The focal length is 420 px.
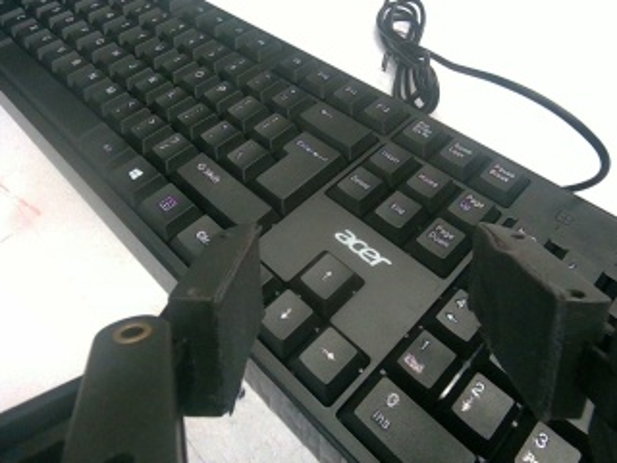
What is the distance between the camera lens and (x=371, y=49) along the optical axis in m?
0.261

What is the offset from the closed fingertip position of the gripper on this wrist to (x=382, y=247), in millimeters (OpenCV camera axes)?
(12, 0, 38)

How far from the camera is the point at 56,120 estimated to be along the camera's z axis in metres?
0.204

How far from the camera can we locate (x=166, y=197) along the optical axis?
0.167 m

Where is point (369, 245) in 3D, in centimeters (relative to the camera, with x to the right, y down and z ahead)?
(2.2, 0.5, 15.0)

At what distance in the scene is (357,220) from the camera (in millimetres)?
157

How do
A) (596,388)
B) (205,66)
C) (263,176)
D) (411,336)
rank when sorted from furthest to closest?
(205,66) > (263,176) > (411,336) > (596,388)

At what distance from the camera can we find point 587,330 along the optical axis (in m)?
0.065

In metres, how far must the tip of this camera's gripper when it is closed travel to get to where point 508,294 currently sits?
0.041

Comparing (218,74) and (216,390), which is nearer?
(216,390)

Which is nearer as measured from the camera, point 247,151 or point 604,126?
point 247,151

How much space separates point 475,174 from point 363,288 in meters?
0.069

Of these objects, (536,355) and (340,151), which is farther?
(340,151)

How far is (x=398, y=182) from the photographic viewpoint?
16.6cm

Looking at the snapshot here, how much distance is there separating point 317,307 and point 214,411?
6.5 cm

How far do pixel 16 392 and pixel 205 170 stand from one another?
0.330 feet

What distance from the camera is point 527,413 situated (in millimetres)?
113

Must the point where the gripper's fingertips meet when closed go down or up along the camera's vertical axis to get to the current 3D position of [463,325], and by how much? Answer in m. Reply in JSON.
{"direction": "down", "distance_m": 0.022}

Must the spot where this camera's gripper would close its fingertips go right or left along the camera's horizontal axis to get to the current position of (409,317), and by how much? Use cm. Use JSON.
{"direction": "right", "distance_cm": 1.8}

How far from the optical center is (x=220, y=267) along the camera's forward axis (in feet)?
0.265

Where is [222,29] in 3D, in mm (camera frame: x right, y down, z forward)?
(-48, -114, 238)

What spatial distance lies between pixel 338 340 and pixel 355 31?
0.220m

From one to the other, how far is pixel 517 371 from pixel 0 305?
0.180 meters

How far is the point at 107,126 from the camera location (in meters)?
0.196

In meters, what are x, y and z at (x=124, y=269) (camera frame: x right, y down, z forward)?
(-0.074, 0.015, 0.171)

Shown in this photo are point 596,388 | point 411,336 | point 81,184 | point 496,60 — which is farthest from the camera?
point 496,60

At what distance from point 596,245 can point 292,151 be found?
11.9 cm
